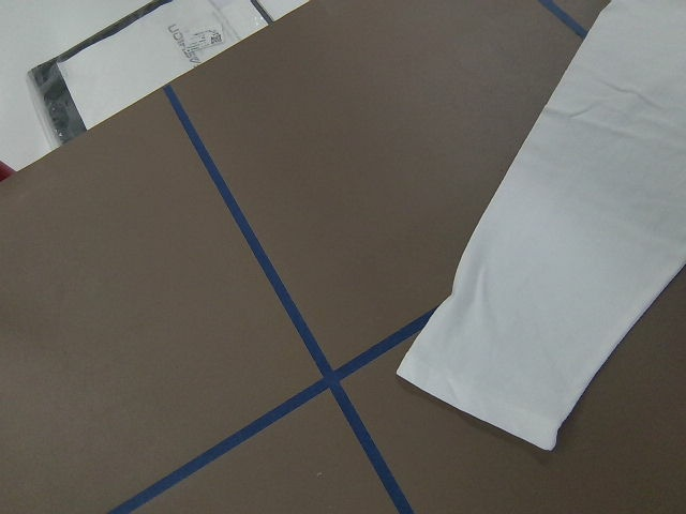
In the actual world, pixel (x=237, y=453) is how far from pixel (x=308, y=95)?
Best guess: 364mm.

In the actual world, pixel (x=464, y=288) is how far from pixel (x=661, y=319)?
Best guess: 155mm.

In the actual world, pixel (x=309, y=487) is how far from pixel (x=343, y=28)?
Best guess: 477mm.

